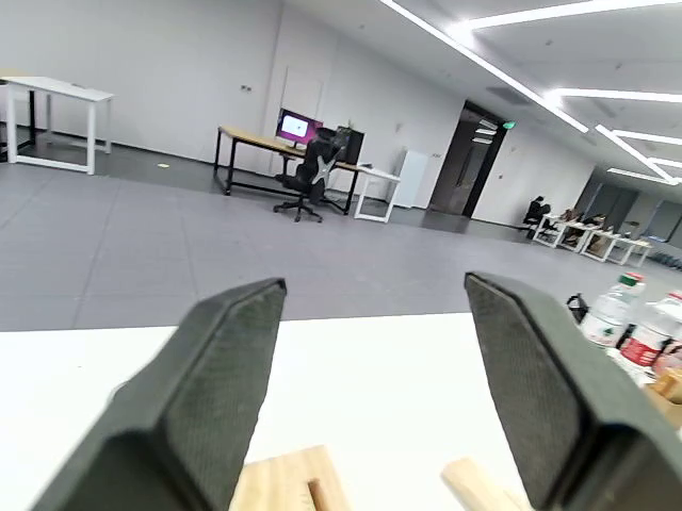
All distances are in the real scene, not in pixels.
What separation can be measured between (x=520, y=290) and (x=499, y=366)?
1.9cm

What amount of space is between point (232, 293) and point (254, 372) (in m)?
0.020

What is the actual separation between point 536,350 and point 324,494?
27.9 cm

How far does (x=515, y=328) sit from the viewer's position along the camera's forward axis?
69 millimetres

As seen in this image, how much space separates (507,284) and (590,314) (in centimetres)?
86.5

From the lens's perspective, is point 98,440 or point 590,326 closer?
point 98,440

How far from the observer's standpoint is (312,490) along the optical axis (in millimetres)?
276

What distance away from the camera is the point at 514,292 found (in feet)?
0.240

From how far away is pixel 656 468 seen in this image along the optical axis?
1.72 inches

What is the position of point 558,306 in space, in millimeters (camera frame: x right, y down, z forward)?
(42, 7, 69)

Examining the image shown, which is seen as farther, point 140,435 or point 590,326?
point 590,326

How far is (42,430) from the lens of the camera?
0.902 feet

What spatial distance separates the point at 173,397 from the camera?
0.049 m

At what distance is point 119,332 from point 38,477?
0.176m

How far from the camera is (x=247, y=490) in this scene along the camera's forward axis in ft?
0.864

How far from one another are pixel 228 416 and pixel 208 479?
0.036 feet

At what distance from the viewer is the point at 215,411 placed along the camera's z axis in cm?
6.1

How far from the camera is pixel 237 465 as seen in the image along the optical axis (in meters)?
0.069

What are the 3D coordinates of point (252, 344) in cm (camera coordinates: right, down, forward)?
(-2.6, 1.8, 7.7)

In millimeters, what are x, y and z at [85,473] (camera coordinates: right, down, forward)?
(-35, 25, 40)

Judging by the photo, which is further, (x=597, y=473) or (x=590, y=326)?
(x=590, y=326)
